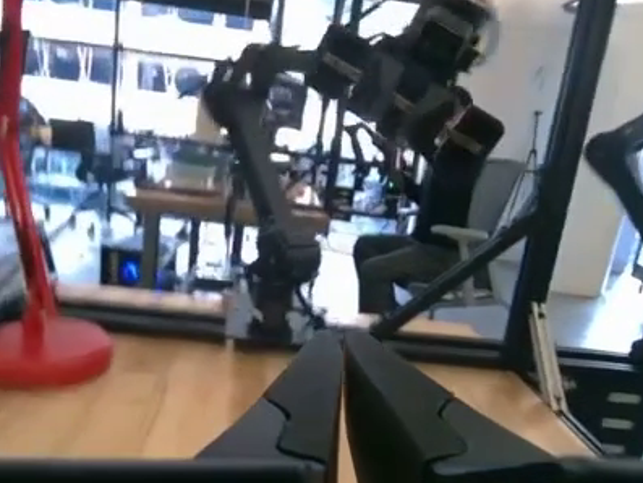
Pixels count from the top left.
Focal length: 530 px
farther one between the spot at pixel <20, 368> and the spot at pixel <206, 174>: The spot at pixel <206, 174>.
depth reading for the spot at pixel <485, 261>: 28.7 inches.
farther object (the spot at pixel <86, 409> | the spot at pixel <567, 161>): The spot at pixel <567, 161>.
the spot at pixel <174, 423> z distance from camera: 20.3 inches.
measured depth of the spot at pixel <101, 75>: 161.0 inches.
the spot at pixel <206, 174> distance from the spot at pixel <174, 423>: 69.4 inches.
